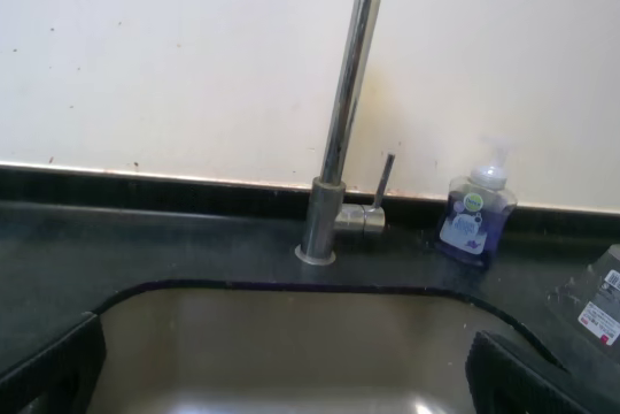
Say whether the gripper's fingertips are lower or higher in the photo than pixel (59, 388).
Higher.
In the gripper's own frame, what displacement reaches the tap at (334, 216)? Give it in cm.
Right 4.7 centimetres, down 12.2 centimetres, forward 28.5 centimetres.
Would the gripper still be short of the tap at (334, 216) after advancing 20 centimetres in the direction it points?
Yes.
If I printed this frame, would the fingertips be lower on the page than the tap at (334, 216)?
Yes.
